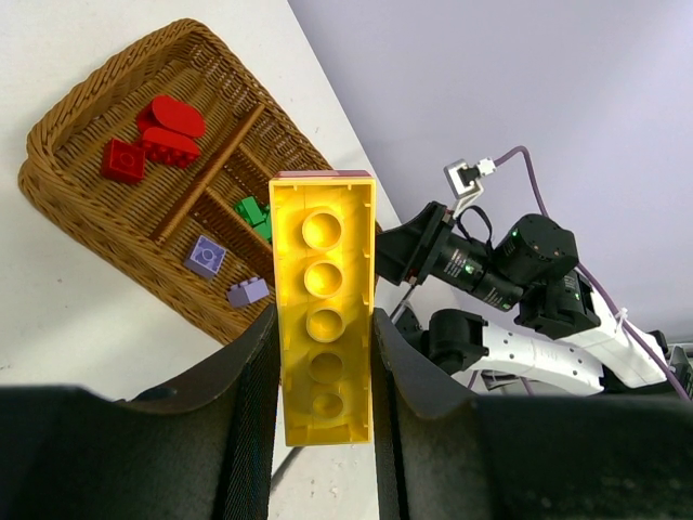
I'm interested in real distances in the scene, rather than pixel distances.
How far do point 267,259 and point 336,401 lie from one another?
34.8 cm

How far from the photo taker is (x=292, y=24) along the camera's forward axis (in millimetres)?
760

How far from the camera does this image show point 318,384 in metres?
0.15

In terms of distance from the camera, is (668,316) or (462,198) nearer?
(462,198)

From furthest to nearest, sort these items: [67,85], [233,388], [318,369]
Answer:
1. [67,85]
2. [318,369]
3. [233,388]

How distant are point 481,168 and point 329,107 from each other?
40.0 cm

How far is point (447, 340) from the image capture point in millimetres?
588

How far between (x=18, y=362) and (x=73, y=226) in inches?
4.48

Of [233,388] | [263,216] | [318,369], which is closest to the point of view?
[233,388]

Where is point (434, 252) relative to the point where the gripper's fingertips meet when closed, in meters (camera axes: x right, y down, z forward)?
(0.103, -0.028, 0.310)

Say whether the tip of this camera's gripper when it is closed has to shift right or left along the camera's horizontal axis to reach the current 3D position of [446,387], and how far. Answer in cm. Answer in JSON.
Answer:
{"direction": "right", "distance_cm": 2.5}

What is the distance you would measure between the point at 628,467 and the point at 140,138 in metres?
0.46

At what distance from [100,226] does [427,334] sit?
0.46m

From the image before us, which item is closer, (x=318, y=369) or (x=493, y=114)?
(x=318, y=369)

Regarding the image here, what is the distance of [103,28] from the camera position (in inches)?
17.88

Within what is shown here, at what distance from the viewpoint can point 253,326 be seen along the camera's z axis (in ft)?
0.40

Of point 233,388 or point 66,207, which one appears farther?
point 66,207

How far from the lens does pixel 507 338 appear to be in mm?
592

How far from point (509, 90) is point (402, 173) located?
246 millimetres

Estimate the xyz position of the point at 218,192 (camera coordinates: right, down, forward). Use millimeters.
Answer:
(-150, -83, 500)

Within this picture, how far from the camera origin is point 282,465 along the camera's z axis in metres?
0.47

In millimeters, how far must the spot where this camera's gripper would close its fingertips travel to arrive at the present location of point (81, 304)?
304

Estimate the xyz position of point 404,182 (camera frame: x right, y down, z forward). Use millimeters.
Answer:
(121, -163, 865)

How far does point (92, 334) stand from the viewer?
0.36 m

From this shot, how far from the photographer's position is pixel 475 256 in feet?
1.53

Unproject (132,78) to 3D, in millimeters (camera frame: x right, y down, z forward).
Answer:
(-212, -184, 419)

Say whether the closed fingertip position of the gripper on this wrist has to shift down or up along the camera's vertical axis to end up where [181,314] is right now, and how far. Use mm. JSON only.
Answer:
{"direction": "down", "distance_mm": 35}
